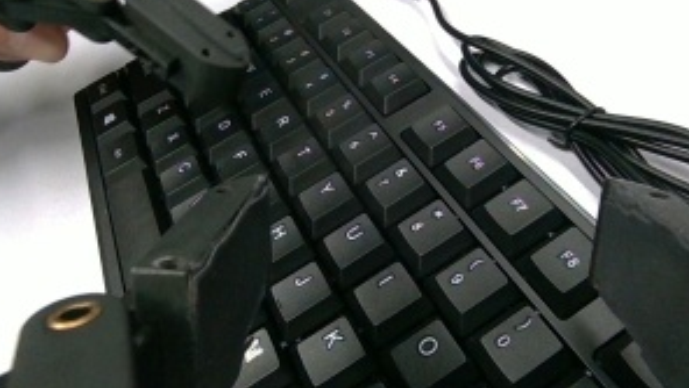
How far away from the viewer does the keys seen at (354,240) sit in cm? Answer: 14.0 cm
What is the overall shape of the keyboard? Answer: Long and rectangular.
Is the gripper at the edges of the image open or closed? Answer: It is open.
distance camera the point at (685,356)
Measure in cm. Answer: 6.8 cm
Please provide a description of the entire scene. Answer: A black keyboard with light lettering lies diagonally on a white surface, with a bundled black cable at the upper right. Dark gripper parts extend into view from the lower left and the right edge. Another dark mechanical part reaches over the keyboard at the upper left, where part of a person's hand is also visible.
